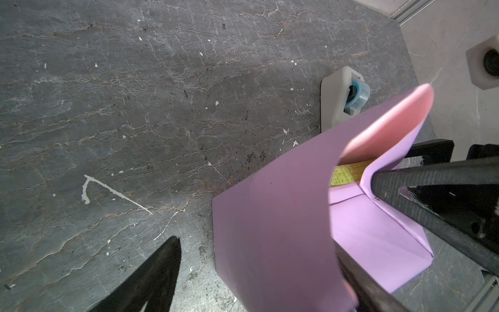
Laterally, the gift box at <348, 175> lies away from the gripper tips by 7.2 centimetres right.
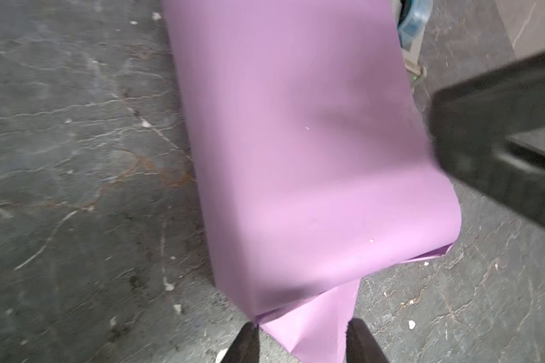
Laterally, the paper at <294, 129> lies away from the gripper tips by 0.3 centimetres left.
